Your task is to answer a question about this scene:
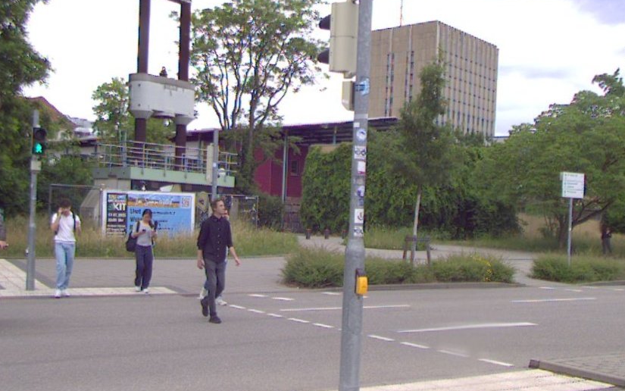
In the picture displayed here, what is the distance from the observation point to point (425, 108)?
66.4 feet

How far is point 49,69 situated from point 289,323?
1628 centimetres

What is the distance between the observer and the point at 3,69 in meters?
22.4

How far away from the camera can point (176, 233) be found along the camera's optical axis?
24162 millimetres

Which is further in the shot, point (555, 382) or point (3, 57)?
point (3, 57)

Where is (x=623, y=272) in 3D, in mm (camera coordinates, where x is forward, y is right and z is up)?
(26141, 10650, -2561)

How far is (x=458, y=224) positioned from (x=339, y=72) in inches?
1681

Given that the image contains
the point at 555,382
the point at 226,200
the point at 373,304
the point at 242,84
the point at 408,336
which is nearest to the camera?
the point at 555,382

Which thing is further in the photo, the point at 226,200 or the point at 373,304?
the point at 226,200

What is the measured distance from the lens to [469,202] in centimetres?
4723

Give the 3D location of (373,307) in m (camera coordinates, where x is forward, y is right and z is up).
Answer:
(13.98, 1.12, -2.03)

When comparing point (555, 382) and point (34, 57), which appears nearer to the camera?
point (555, 382)

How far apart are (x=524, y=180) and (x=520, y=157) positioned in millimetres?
1695

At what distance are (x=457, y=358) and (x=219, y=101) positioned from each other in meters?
48.1

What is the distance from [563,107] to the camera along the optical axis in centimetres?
3797

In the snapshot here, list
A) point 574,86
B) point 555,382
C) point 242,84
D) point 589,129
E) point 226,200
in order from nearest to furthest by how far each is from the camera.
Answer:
point 555,382 < point 226,200 < point 589,129 < point 574,86 < point 242,84

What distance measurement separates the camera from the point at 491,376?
7543mm

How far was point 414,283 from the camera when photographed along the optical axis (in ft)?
63.4

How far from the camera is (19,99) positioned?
24435 millimetres

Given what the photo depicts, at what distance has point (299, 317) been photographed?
12.0 metres

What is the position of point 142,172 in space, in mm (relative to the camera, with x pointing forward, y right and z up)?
(26032, -6015, 779)

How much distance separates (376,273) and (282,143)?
50.9 metres

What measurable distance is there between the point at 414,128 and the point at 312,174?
28577mm
